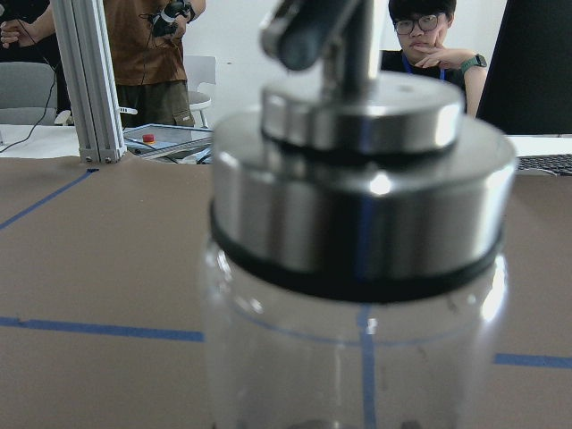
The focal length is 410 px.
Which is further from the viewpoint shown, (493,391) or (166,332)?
(166,332)

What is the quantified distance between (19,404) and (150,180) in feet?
1.309

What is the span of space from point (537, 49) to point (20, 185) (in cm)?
80.9

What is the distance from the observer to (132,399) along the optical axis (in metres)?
0.248

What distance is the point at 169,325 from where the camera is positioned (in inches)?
12.20

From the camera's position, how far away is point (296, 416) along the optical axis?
0.230 m

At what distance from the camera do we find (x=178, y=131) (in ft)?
3.856

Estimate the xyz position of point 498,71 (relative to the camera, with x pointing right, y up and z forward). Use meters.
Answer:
(0.340, 0.227, 0.664)

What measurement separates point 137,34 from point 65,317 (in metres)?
1.548

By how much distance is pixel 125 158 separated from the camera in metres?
0.664

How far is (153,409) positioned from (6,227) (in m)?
0.335

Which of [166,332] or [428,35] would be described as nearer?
[166,332]

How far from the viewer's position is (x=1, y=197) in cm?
53.8

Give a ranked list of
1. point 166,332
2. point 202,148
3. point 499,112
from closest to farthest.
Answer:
point 166,332
point 499,112
point 202,148

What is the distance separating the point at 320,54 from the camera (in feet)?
0.879

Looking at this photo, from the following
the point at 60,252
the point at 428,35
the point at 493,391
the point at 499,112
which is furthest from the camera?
the point at 428,35

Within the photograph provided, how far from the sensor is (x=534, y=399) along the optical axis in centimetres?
24.9

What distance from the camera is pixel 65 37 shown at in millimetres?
582

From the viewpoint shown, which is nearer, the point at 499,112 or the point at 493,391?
the point at 493,391

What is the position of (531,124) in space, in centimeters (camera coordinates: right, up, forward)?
(42.5, 15.4, 71.8)

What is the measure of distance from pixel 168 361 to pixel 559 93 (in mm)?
743

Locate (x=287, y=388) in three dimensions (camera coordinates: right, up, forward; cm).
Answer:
(0.0, -10.2, 24.0)

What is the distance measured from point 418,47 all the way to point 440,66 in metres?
0.091
